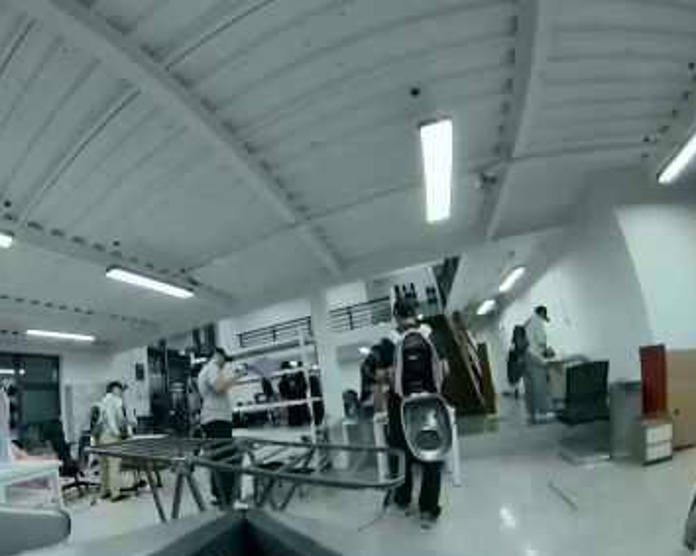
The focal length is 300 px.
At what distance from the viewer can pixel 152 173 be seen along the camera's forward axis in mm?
2023

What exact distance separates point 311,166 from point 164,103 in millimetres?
1320

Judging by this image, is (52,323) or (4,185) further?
(52,323)

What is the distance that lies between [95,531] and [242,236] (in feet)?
11.307

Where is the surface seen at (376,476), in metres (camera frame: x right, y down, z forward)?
(0.465, 2.264, 3.043)

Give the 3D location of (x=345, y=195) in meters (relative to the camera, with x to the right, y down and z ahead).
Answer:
(-0.012, -0.808, 3.041)

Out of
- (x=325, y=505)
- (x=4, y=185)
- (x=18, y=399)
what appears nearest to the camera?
(x=4, y=185)

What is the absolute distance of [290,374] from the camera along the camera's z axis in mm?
3636

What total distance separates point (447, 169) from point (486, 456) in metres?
3.284

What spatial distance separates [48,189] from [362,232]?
10.735 feet

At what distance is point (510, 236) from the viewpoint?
4.056 meters

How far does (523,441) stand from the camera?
3.311 meters

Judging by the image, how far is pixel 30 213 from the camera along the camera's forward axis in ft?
5.525

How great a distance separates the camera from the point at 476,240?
4161 millimetres

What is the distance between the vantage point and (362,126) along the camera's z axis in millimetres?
2283

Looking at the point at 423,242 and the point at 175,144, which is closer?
the point at 175,144

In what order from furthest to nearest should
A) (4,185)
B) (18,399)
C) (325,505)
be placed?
(18,399) > (325,505) > (4,185)

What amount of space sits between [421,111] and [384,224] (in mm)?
1630

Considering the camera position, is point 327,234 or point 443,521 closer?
point 443,521

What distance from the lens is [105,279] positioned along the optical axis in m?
3.064

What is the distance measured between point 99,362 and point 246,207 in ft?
14.903

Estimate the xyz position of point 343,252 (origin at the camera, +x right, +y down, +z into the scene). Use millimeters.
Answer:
(-62, -350, 4225)

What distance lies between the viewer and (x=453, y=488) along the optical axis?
8.018ft
